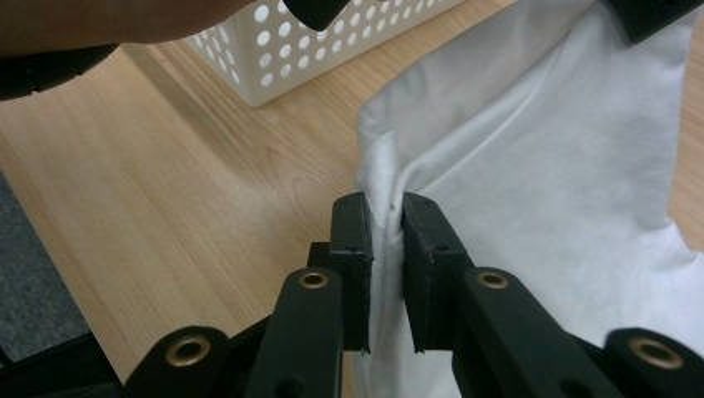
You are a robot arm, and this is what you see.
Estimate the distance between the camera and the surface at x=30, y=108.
0.23 m
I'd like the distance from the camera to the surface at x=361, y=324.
0.08 m
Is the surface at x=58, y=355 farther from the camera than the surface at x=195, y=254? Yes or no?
Yes
